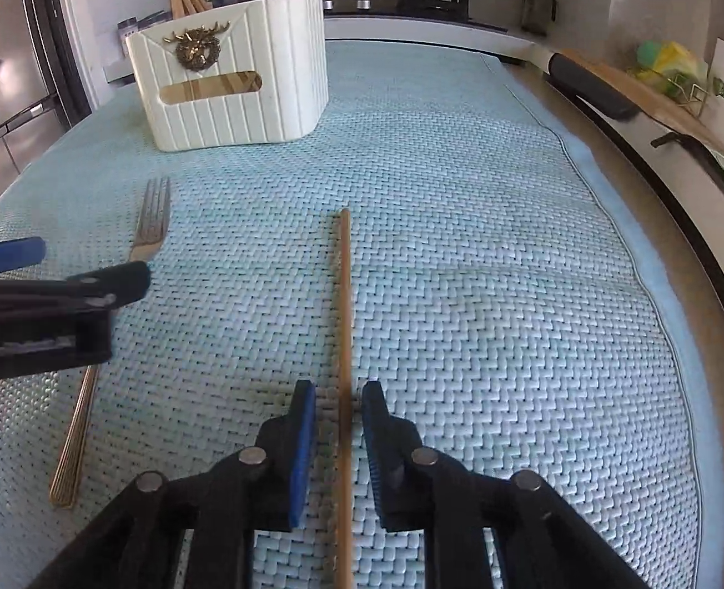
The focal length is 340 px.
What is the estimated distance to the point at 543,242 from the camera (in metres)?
0.19

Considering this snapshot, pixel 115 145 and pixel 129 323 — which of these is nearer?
pixel 129 323

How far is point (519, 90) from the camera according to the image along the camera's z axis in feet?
1.31

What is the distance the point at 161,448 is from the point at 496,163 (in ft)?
0.94

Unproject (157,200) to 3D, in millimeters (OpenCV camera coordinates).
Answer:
(-150, -71, 213)

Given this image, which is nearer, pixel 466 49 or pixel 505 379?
pixel 505 379

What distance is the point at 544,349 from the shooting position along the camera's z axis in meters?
0.14

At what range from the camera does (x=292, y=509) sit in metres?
0.06

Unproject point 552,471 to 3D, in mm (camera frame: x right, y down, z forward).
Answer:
(77, 69, 107)

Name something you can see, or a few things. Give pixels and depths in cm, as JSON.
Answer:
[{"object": "fork", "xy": [151, 227], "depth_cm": 19.2}, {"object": "single wooden chopstick", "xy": [343, 305], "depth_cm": 15.7}, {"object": "mat", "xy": [509, 277], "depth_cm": 16.8}]

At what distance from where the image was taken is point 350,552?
92 millimetres

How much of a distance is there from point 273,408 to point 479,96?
0.41 metres

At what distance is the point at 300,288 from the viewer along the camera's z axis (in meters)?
0.16

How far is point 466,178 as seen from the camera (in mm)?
231

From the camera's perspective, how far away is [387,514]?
6.5cm

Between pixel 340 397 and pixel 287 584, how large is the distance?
0.08 meters

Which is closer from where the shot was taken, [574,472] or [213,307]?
[574,472]

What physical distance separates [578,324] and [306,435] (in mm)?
144
